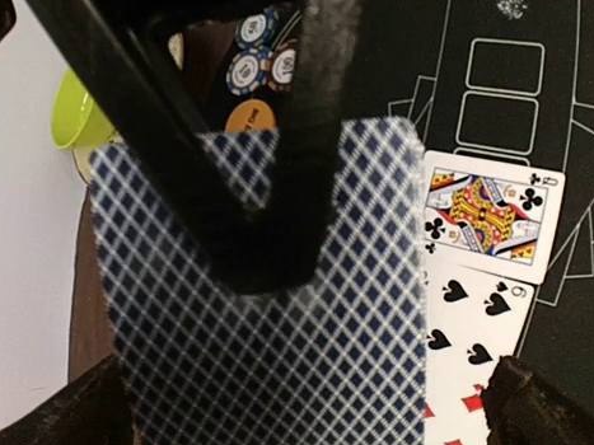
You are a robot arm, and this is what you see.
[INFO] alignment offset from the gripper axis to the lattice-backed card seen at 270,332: 0.01 meters left; 0.03 meters up
